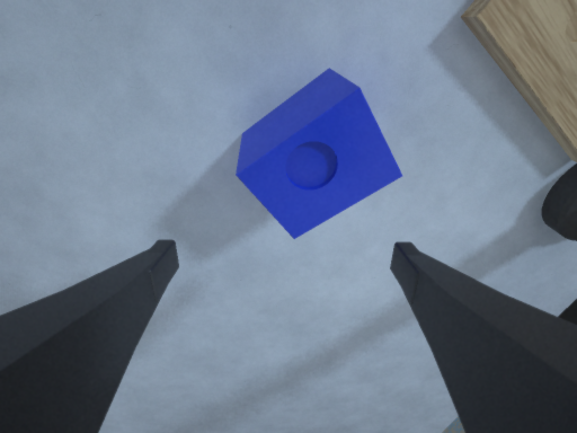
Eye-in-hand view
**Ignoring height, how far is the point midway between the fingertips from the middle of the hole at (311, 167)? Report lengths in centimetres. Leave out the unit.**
3.0

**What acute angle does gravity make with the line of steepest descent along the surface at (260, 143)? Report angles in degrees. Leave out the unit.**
0

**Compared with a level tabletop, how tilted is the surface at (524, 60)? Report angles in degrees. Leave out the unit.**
0

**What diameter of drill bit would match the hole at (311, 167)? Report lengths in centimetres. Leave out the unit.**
2.7

